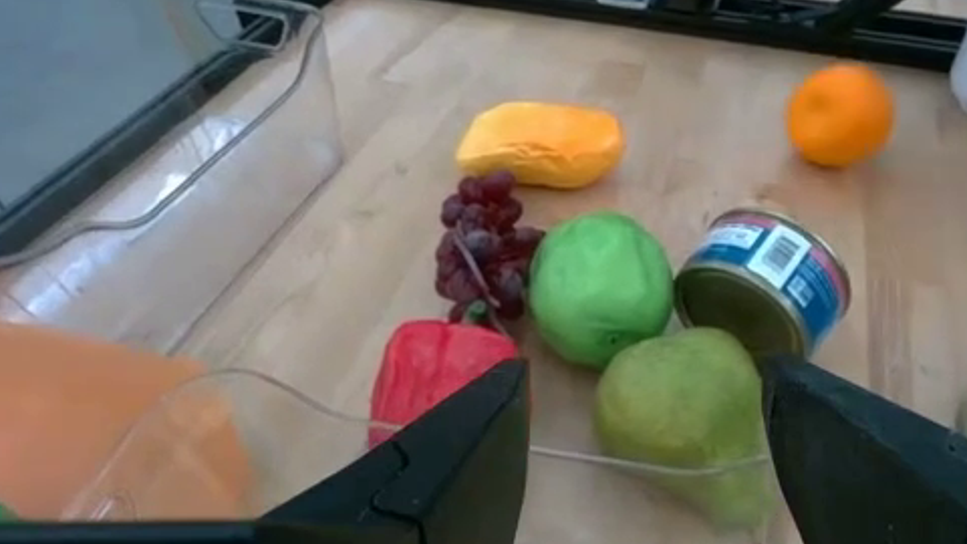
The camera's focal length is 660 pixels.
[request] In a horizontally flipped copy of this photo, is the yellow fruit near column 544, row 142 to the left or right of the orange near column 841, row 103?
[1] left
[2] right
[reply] 2
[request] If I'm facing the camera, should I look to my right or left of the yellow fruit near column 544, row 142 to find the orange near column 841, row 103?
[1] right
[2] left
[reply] 2
